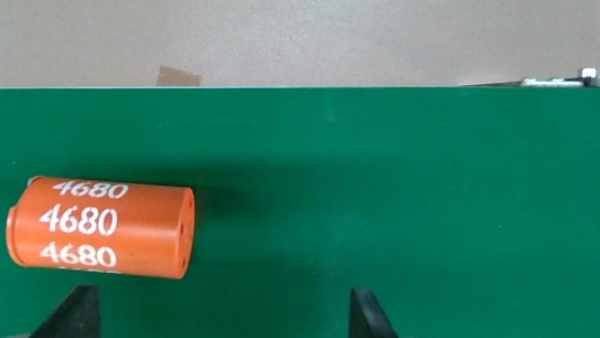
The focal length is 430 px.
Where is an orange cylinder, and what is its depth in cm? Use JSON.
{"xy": [81, 224], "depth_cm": 18.6}
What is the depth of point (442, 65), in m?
0.285
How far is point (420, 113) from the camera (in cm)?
21.9
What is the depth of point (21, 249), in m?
0.188
